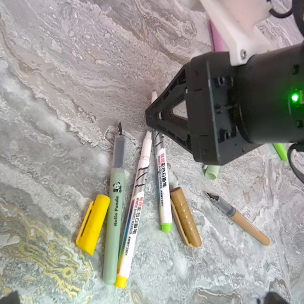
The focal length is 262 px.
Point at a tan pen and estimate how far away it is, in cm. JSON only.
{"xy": [241, 220], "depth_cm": 30.2}
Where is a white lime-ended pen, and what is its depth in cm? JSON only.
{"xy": [163, 188], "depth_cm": 25.0}
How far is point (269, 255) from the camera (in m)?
0.342
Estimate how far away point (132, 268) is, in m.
0.218
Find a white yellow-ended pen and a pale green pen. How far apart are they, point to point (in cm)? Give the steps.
White yellow-ended pen: pixel (136, 212), depth: about 21.8 cm
Pale green pen: pixel (113, 203), depth: about 20.8 cm
Gap in the image plane: about 2.0 cm
Depth gap = 21.8 - 20.8 = 1.0 cm
Straight-line distance = sqrt(gap in the image plane^2 + depth gap^2) = sqrt(2.0^2 + 1.0^2) = 2.2 cm
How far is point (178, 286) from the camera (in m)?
0.242
